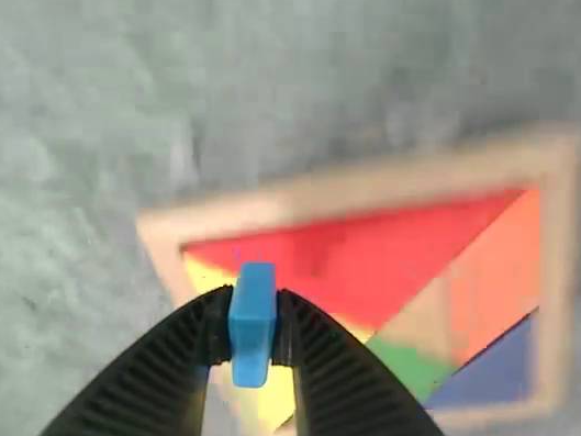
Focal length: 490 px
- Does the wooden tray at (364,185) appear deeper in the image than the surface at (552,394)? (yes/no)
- No.
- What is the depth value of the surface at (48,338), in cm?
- About 18.7 cm.
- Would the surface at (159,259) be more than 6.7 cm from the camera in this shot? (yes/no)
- Yes.
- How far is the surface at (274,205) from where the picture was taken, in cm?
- About 15.0 cm.
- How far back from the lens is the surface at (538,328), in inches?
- About 6.9 in.
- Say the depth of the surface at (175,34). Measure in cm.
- About 12.8 cm.
